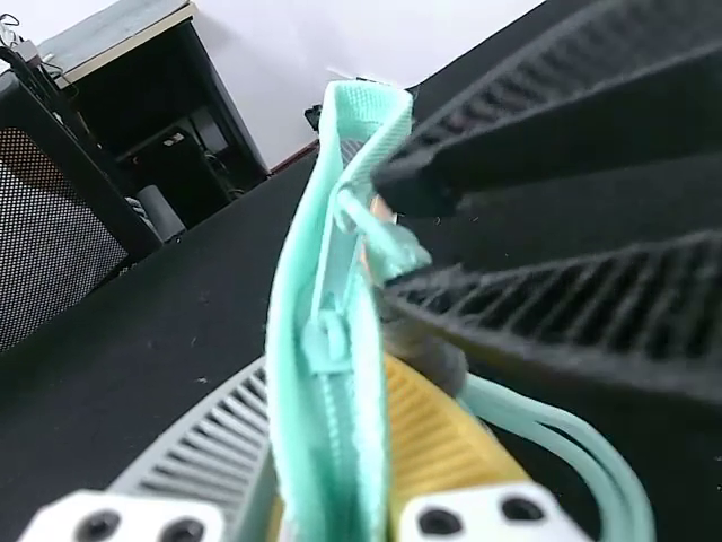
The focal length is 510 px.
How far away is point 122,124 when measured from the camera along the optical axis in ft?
4.71

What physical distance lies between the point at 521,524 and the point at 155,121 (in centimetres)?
159.0

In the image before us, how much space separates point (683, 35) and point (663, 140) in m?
0.01

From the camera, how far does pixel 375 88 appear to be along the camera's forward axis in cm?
16.0

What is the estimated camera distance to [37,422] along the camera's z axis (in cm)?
37.2

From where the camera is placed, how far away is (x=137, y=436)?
13.08 inches

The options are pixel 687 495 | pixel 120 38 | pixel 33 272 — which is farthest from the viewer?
pixel 120 38

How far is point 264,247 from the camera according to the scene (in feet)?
1.35

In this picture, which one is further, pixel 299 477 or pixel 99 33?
pixel 99 33

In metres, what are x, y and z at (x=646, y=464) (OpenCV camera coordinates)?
(0.132, 0.089, 0.227)

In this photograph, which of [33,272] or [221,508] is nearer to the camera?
[221,508]

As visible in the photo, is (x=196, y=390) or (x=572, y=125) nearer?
(x=572, y=125)

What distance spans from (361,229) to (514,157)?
0.03 m

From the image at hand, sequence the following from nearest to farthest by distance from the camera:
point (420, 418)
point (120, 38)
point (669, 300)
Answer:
1. point (669, 300)
2. point (420, 418)
3. point (120, 38)

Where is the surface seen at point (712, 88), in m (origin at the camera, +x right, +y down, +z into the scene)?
(0.050, -0.024, 0.070)

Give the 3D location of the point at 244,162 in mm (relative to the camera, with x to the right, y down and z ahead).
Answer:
(-344, -335, 1683)

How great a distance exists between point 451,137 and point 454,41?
1245mm

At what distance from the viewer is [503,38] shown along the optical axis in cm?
51.3

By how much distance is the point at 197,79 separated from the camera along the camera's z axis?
1471mm

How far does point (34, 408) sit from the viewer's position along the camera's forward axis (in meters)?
0.38

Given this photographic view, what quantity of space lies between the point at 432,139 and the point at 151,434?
0.994ft

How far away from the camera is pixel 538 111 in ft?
0.27

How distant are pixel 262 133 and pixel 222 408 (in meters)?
1.75
